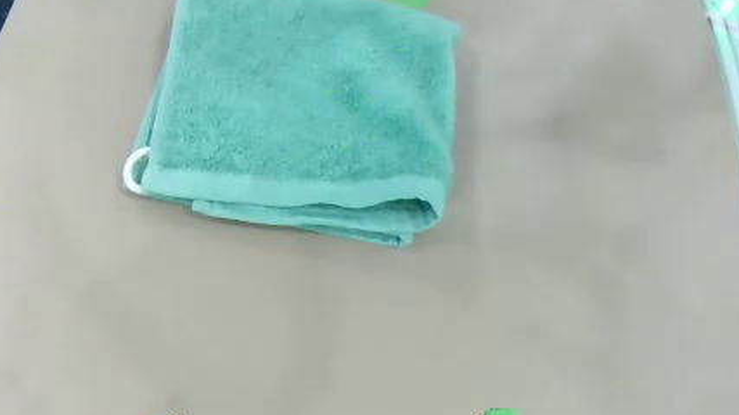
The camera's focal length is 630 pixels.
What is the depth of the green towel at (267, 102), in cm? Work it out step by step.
Actual span ~ 19.6 cm
Edges: (157, 85), (452, 132)
Apparent span = sqrt((452 - 157)**2 + (132 - 85)**2) = 299 px
Distance from the camera = focal length * actual span / apparent span = 630 * 19.6 / 299 = 41.3 cm
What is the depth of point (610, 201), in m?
0.415
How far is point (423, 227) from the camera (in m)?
0.381
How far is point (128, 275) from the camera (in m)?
0.369
